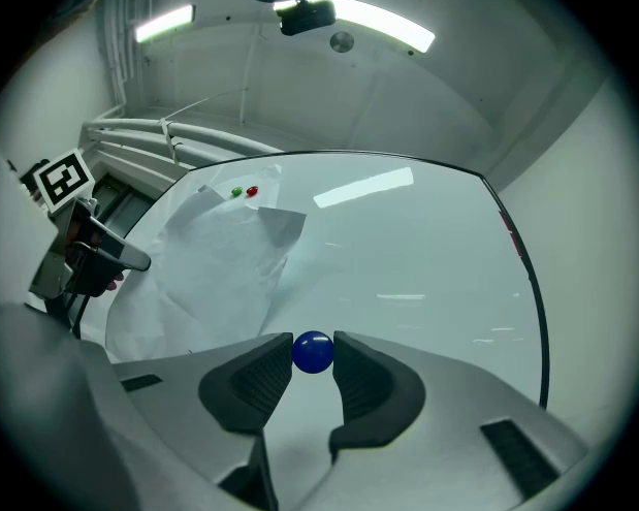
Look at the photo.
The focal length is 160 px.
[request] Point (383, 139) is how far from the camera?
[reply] approximately 1.43 meters
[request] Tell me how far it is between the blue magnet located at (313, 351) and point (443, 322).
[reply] approximately 0.14 meters
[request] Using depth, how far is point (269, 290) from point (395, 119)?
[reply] approximately 1.98 meters
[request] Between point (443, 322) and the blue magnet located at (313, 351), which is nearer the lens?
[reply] the blue magnet located at (313, 351)
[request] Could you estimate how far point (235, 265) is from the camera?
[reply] approximately 0.20 meters
